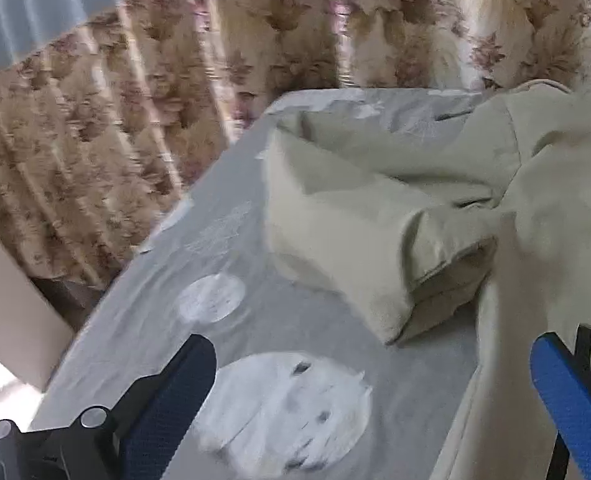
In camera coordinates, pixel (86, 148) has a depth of 96.7cm.
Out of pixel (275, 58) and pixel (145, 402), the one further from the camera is pixel (275, 58).
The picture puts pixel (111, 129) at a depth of 93.6cm.
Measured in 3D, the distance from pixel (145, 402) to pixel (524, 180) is 30.8cm.
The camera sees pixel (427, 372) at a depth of 22.3cm.
